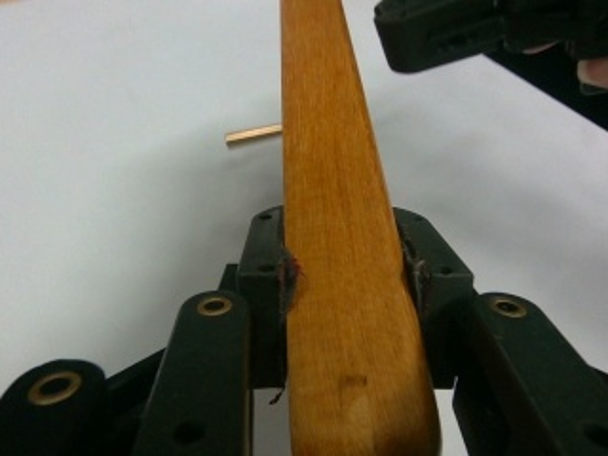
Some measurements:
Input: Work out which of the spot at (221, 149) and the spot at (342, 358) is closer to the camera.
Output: spot at (342, 358)
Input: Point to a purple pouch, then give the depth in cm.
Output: No purple pouch in view
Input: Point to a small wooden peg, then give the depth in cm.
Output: (253, 135), 25.9 cm
